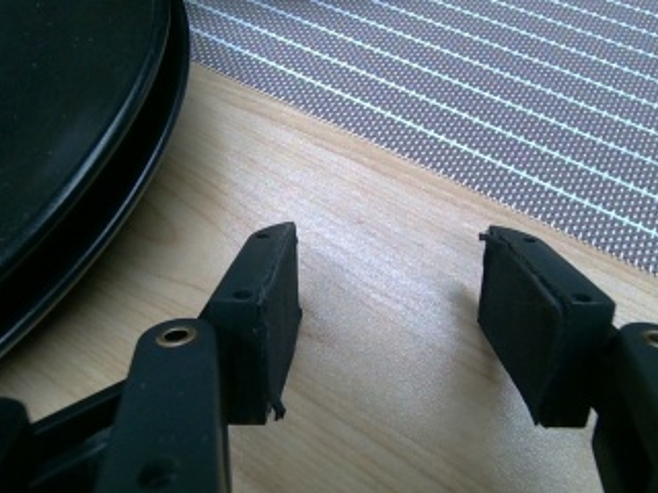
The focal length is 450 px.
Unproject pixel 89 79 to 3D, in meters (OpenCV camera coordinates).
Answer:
(-0.062, -0.044, 0.119)

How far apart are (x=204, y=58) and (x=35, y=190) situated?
84 millimetres

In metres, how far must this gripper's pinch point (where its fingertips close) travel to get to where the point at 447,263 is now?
0.02

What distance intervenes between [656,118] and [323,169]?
10.8 cm

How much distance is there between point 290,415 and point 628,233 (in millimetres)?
100

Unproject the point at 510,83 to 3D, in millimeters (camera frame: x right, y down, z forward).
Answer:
(62, -55, 147)

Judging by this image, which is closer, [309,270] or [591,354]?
[591,354]

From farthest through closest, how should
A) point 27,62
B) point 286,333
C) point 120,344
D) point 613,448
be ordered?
1. point 27,62
2. point 120,344
3. point 286,333
4. point 613,448

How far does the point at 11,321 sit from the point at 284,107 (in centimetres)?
9.5

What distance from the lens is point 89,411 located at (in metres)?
0.07

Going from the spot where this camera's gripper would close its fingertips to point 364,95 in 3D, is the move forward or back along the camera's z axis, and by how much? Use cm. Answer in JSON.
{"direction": "forward", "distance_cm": 3.5}

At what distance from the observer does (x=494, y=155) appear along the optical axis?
0.13 metres

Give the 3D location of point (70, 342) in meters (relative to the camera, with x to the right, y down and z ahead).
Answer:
(-0.061, 0.023, 0.109)

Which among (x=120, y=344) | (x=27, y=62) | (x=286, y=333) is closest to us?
(x=286, y=333)

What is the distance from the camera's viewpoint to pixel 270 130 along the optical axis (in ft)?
0.46

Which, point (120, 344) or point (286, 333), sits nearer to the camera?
point (286, 333)

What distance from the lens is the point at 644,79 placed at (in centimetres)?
14.6

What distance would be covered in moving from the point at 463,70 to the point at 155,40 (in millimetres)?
98

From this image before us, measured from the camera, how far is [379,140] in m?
0.14

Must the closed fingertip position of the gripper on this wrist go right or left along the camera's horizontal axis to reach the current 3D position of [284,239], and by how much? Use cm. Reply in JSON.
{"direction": "left", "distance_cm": 2.4}

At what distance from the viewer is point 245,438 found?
0.10 meters

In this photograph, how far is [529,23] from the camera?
16.2cm

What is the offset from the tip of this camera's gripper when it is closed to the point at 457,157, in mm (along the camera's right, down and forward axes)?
(23, -33, 20)

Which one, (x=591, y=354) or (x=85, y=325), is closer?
(x=591, y=354)

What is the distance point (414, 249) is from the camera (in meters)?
0.12

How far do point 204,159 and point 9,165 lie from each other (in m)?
0.05

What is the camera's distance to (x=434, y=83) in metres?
0.15
